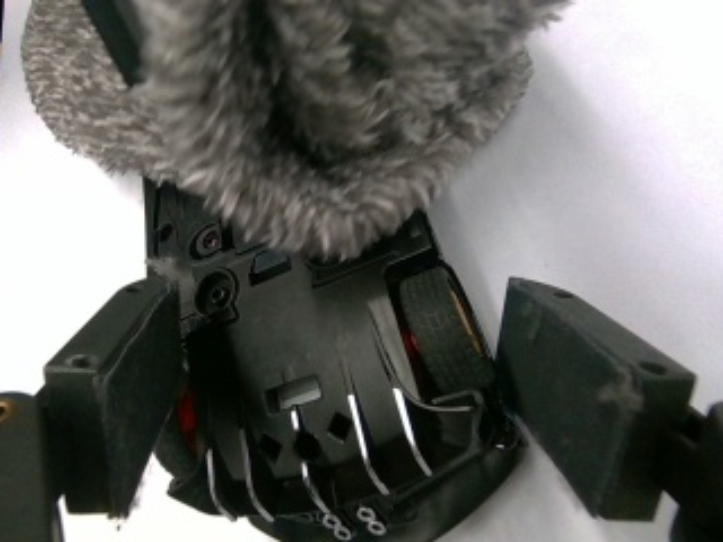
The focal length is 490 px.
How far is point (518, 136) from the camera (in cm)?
13.1
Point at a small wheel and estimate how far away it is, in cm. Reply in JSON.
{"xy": [459, 366], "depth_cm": 8.3}
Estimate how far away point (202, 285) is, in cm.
10.2
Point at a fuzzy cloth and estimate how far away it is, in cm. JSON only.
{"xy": [312, 109], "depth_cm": 7.2}
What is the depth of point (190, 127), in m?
0.064
